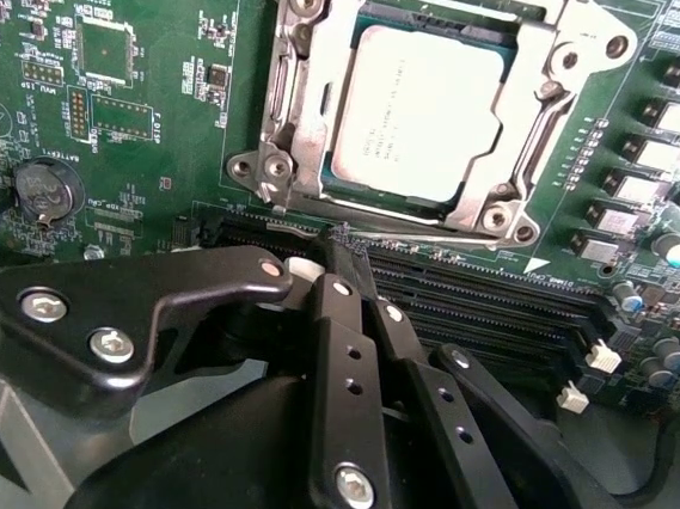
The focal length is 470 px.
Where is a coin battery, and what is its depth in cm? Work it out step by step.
Location: (47, 192)
Edge pixels: (34, 159), (62, 219)
Apparent size = sqrt((62 - 34)^2 + (219 - 159)^2) = 66 px
True size ≈ 2.1 cm
Distance = focal length * true size / apparent size = 470 * 2.1 / 66 = 15.0 cm
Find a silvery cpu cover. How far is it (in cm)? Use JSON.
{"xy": [300, 106], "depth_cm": 13.6}
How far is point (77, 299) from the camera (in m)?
0.076
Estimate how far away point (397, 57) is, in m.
0.125
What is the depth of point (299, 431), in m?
0.076
